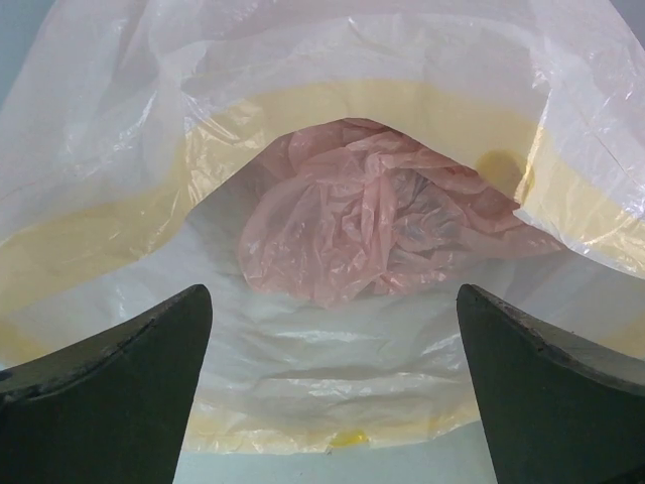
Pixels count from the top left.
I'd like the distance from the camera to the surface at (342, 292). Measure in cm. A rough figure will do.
32 cm
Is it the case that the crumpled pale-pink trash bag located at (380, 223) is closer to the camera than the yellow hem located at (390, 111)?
No
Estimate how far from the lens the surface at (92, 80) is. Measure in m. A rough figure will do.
0.14 m
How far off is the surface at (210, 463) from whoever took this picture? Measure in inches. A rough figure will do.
10 in
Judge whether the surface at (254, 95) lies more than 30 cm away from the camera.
No
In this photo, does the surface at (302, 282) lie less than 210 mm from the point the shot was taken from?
No
